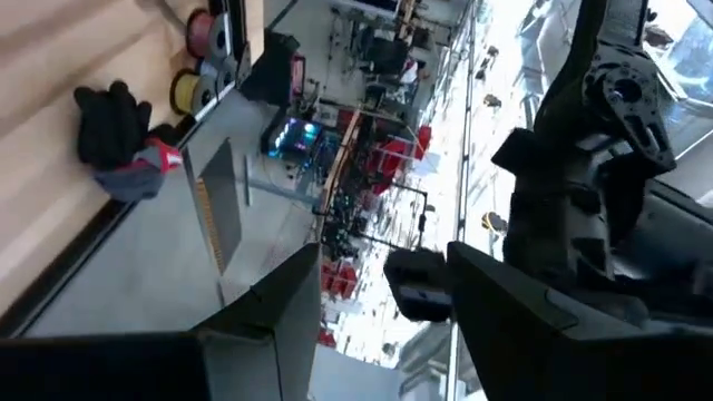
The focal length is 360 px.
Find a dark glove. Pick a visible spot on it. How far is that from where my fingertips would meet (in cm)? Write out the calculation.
Where the fingertips would meet: at (388, 260), depth: about 10.9 cm
Dark glove: at (115, 118), depth: about 34.6 cm
Forward = object depth - fingertip depth = 34.6 - 10.9 = 23.7 cm
Right of the fingertips: about -24.4 cm
Down from the fingertips: about -9.8 cm
Straight-line distance = sqrt(forward^2 + right^2 + down^2) = sqrt(23.7^2 + (-24.4)^2 + (-9.8)^2) = 35.4 cm
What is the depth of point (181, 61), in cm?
49.3
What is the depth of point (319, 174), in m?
4.516
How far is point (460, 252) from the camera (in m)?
0.095
